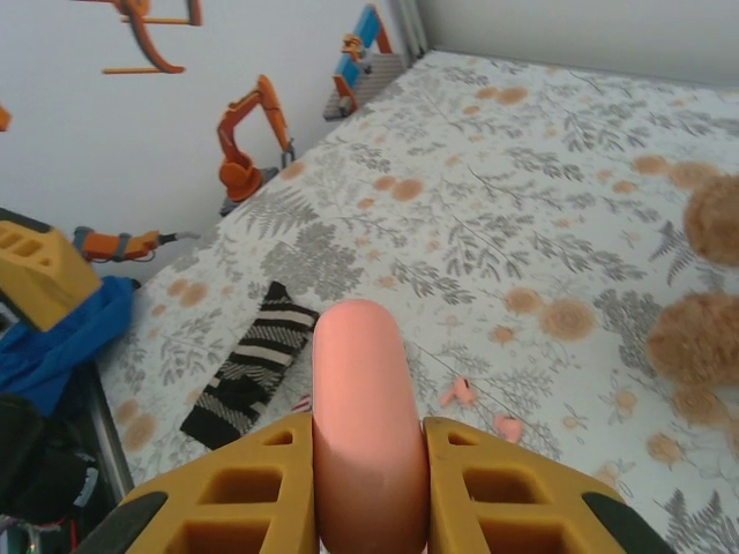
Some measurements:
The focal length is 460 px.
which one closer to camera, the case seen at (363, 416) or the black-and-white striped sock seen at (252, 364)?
the case
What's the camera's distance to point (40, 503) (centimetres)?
roughly 40.0 cm
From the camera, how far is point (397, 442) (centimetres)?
roughly 7.8 cm
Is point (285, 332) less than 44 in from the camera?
yes
